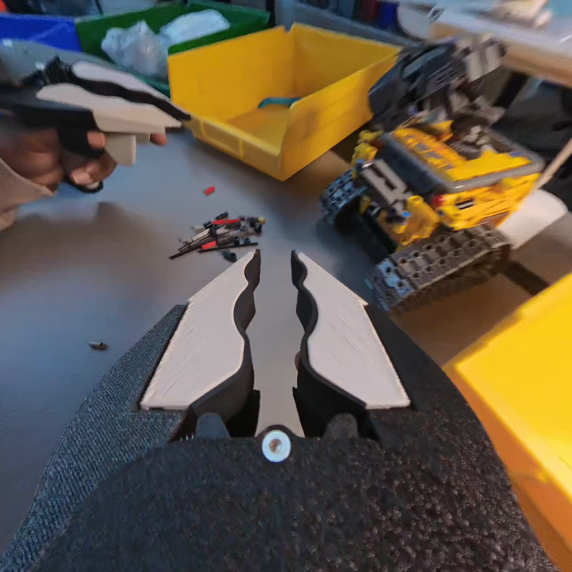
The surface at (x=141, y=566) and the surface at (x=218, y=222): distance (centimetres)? 29.3 cm or so.
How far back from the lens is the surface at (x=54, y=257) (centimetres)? Looks like 26.4 cm.
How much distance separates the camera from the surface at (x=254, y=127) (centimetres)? About 43.7 cm from the camera.
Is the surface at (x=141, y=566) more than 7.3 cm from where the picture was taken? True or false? False.
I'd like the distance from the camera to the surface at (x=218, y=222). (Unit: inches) The camera is 11.8 in from the surface at (x=218, y=222).
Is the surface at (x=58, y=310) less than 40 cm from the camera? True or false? True.
